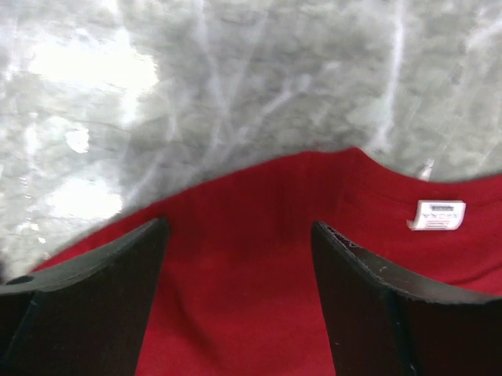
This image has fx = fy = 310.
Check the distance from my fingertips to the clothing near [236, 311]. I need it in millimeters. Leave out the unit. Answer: 55
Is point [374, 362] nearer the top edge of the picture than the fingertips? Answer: no
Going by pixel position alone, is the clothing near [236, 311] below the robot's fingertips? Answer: yes
